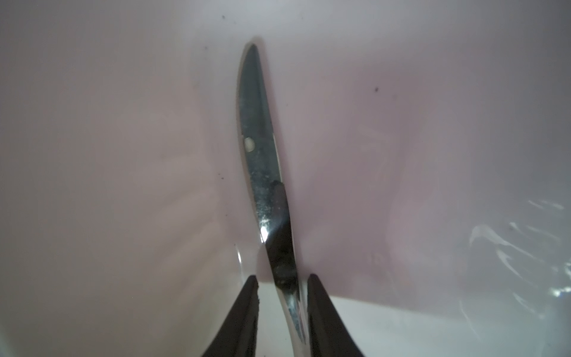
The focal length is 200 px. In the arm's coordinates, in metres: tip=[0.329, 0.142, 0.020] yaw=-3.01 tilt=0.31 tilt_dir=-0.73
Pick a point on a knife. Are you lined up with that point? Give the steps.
Knife: pixel (260, 151)
Going straight down, the gripper lands at: (281, 286)
Gap right in the image ≈ -0.008 m
Gap up in the image ≈ 0.060 m
Image right, in the arm's axes = (cos(yaw), sin(yaw)) = (cos(-3.01), sin(-3.01)) = (-0.991, -0.131)
Image up, in the arm's axes = (-sin(yaw), cos(yaw)) = (0.131, -0.991)
Move = gap right × image right + gap up × image up = -0.008 × (-0.991, -0.131) + 0.060 × (0.131, -0.991) = (0.016, -0.058) m
Goal = tip + move = (0.329, 0.142) + (0.016, -0.058) = (0.345, 0.084) m
Length of the move = √(0.016² + (-0.058)²) = 0.060 m
Lined up (within 0.02 m)? 0.060 ≥ 0.02, so no
